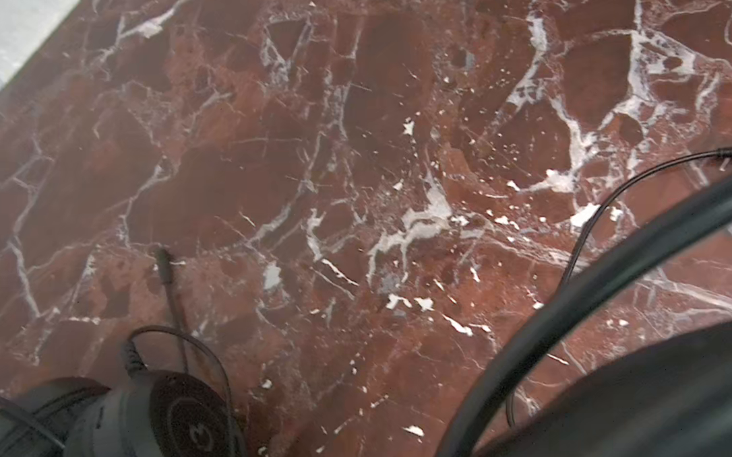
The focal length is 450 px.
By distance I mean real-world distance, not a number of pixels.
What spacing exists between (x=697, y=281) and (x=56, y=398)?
40.7cm

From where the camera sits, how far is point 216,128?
444mm

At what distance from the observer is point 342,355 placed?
32.7 cm

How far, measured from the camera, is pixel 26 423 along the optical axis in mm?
270

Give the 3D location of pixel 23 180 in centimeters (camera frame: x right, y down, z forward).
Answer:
(-30.8, -3.6, 48.4)

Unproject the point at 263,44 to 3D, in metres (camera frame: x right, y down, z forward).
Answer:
(-0.090, -0.156, 0.469)

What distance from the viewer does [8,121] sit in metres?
0.521

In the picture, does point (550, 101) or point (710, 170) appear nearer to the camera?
point (710, 170)

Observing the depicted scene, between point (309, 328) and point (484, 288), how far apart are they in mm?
133

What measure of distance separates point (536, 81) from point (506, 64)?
0.100ft

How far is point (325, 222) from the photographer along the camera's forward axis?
0.376m

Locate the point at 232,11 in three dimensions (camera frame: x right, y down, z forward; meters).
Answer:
(-0.123, -0.192, 0.497)

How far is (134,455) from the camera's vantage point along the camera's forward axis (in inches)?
9.37

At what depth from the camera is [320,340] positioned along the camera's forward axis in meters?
0.337

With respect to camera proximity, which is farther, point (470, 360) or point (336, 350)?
point (336, 350)

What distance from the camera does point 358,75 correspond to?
0.425 metres

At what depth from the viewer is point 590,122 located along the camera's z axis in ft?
1.127

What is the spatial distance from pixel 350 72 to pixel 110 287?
10.35 inches

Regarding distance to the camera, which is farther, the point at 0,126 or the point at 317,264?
the point at 0,126

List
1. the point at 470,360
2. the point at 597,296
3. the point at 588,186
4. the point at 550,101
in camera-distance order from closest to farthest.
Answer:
the point at 597,296 → the point at 470,360 → the point at 588,186 → the point at 550,101

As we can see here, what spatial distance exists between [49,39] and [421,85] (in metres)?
0.401

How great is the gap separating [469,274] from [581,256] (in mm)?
81

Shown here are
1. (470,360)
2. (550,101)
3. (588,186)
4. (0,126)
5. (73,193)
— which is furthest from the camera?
(0,126)
